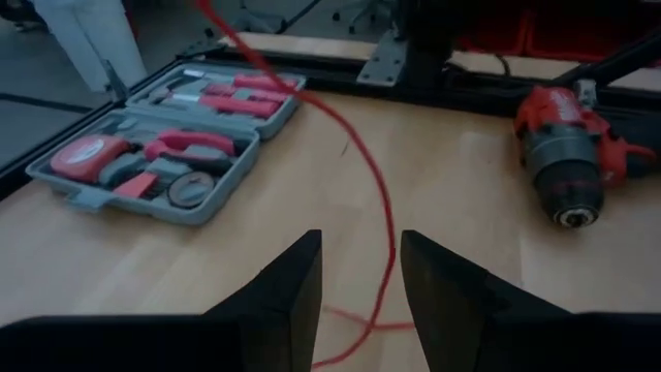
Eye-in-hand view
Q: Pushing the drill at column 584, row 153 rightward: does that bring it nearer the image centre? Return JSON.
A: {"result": "no"}
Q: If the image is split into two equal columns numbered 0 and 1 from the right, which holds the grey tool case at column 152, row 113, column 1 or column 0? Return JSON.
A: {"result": "column 1"}
